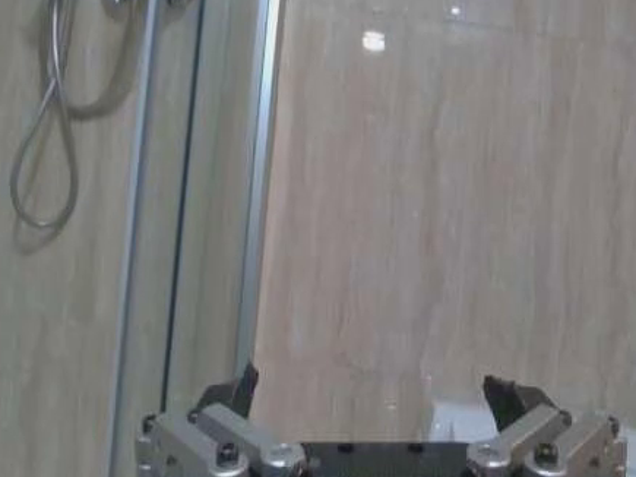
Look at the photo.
Prompt: Give the depth of the spot at (347, 293) relative to the camera. Measure in millimetres. Format: JSON
Response: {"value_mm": 998}

Prompt: I need the actual distance from the spot at (347, 293) to the spot at (360, 360), not the on-screen one. Measure in millimetres. Format: JSON
Response: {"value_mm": 108}

Prompt: What's the as-the-crow-flies distance from the spot at (547, 220) to the spot at (331, 12)? Measure in millimetres. Format: JSON
Response: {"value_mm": 579}

Prompt: checking depth order, the spot at (180, 44) or the spot at (547, 220) nearer the camera? Format: JSON
Response: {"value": "spot at (180, 44)"}

